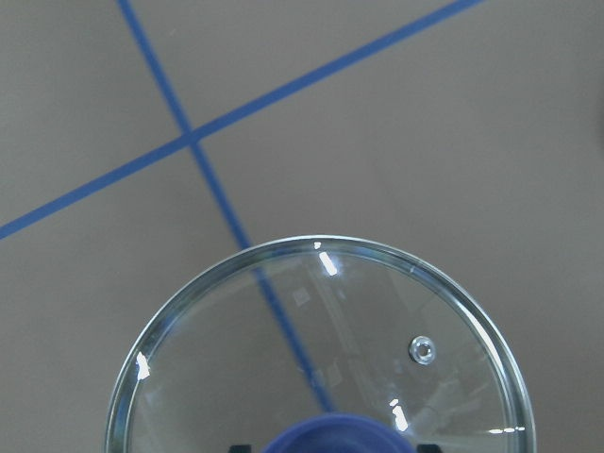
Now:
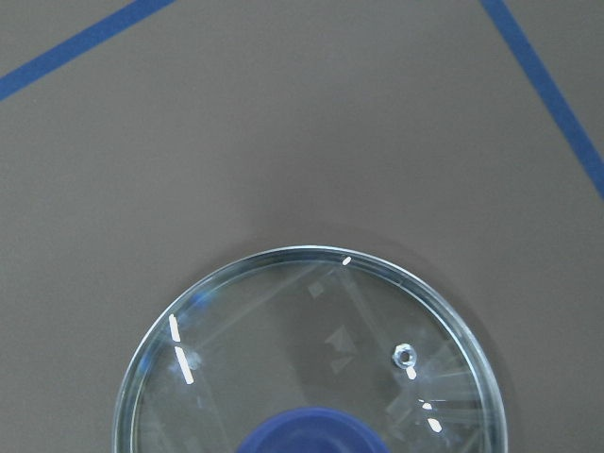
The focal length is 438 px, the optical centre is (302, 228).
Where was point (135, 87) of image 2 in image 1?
[47, 244]
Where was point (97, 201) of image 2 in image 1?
[25, 307]
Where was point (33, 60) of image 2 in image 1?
out of view
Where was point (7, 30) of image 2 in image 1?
out of view
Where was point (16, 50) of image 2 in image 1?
out of view
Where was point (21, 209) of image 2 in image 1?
out of view
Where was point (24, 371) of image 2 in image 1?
out of view
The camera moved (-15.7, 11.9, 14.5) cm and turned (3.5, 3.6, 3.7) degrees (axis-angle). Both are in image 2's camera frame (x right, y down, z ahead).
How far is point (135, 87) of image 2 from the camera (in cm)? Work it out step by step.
Same point in image 1: (47, 244)
Lens distortion: small
With the camera's turn undone = (47, 244) rotated by (-3.5, -3.6, -3.7) degrees = (10, 290)
Parallax in y = 290 − 87 = 203 px
Pixels from centre = 290 − 228 = 62 px
Depth = (focal length × move down − pixels from centre × move ahead) ÷ parallax = (438 × 11.9 − 62 × 14.5) ÷ 203 = (5212.2 − 899) ÷ 203 = 4313.2 ÷ 203 = 21.2 cm
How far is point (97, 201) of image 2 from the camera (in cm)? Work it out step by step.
Same point in image 1: (25, 307)
Lens distortion: small
With the camera's turn undone = (25, 307) rotated by (-3.5, -3.6, -3.7) degrees = (-13, 359)
Parallax in y = 359 − 201 = 158 px
Pixels from centre = 359 − 228 = 131 px
Depth = (focal length × move down − pixels from centre × move ahead) ÷ parallax = (438 × 11.9 − 131 × 14.5) ÷ 158 = (5212.2 − 1899.5) ÷ 158 = 3312.7 ÷ 158 = 21.0 cm
